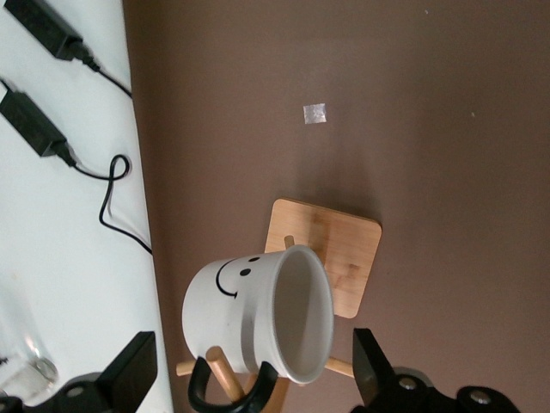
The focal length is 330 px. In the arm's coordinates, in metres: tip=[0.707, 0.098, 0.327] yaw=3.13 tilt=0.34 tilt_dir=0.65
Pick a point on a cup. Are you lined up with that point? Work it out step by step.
Cup: at (249, 315)
Where the gripper would land: (279, 293)
Error right in the image ≈ -0.017 m
Error up in the image ≈ -0.013 m
Image right, in the arm's axes = (cos(yaw), sin(yaw)) = (cos(3.13), sin(3.13)) = (-1.000, 0.012)
Image up, in the arm's axes = (-sin(yaw), cos(yaw)) = (-0.012, -1.000)
Move = error right × image right + error up × image up = -0.017 × (-1.000, 0.012) + (-0.013) × (-0.012, -1.000) = (0.017, 0.013) m
New position = tip + move = (0.707, 0.098) + (0.017, 0.013) = (0.724, 0.111) m
Length of the move = √(0.017² + 0.013²) = 0.021 m
Lined up (within 0.02 m)? 0.021 ≥ 0.02, so no
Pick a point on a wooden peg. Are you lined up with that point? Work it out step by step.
Wooden peg: at (220, 372)
Where the gripper would land: (279, 293)
Error right in the image ≈ -0.024 m
Error up in the image ≈ -0.031 m
Image right, in the arm's axes = (cos(yaw), sin(yaw)) = (cos(3.13), sin(3.13)) = (-1.000, 0.012)
Image up, in the arm's axes = (-sin(yaw), cos(yaw)) = (-0.012, -1.000)
Move = error right × image right + error up × image up = -0.024 × (-1.000, 0.012) + (-0.031) × (-0.012, -1.000) = (0.024, 0.031) m
New position = tip + move = (0.707, 0.098) + (0.024, 0.031) = (0.731, 0.129) m
Length of the move = √(0.024² + 0.031²) = 0.039 m
Lined up (within 0.02 m)? 0.039 ≥ 0.02, so no
